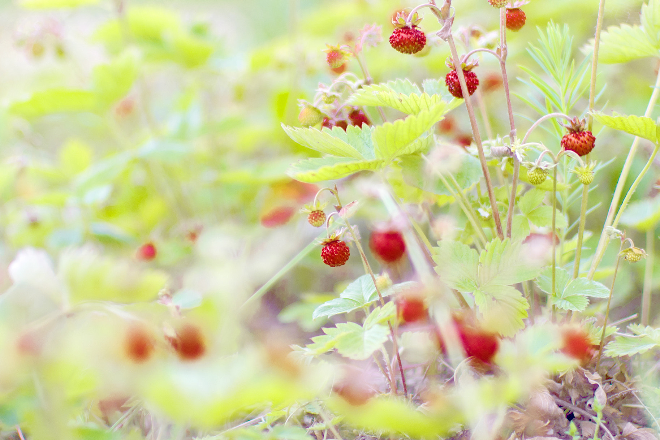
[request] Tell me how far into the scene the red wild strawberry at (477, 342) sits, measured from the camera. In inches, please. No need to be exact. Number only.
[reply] 11
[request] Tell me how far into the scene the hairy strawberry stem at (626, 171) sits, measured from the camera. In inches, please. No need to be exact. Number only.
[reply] 13
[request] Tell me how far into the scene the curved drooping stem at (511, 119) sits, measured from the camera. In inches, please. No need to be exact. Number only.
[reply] 13
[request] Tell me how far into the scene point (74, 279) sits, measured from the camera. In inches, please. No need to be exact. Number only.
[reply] 10
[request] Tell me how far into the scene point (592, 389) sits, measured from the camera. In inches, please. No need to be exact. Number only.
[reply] 13
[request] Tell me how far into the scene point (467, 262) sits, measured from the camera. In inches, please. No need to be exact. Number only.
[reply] 12
